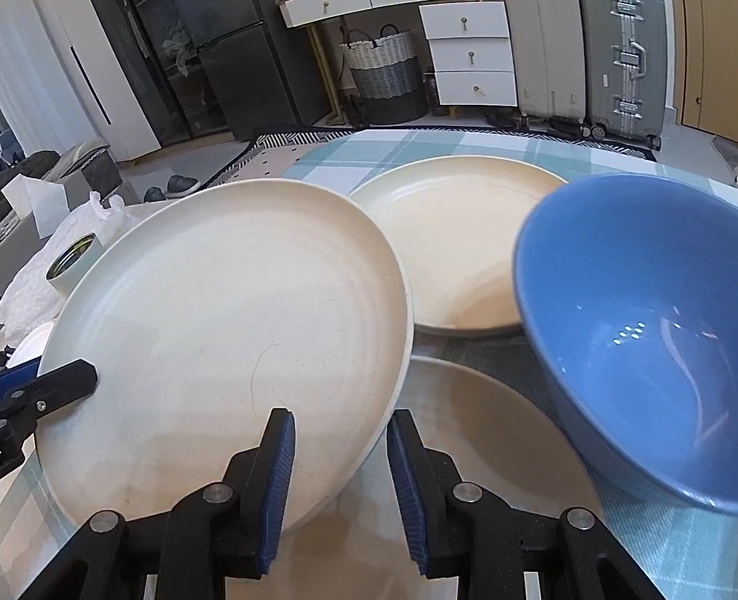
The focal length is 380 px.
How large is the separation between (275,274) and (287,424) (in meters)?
0.10

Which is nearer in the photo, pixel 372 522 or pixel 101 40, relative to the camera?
pixel 372 522

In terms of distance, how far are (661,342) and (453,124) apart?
179.3 cm

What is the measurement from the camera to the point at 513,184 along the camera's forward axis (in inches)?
13.01

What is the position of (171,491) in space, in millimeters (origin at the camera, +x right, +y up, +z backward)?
(-82, -80, -130)

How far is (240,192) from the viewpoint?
214mm

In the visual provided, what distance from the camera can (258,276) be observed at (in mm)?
192

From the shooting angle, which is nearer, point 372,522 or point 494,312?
point 372,522

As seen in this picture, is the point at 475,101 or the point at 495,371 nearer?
the point at 495,371

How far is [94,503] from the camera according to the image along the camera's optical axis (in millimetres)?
121

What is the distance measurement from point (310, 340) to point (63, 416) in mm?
143

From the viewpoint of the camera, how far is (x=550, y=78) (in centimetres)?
135.6

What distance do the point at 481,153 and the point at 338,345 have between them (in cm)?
34.0

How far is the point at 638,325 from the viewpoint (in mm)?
185

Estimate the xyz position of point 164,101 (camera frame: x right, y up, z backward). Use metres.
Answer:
(-1.530, 1.576, -2.364)

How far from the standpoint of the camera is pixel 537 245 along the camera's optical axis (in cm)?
15.6

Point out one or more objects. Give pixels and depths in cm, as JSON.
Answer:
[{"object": "large cream plate", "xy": [227, 321], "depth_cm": 18.1}]

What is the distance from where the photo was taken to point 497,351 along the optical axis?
0.22 m
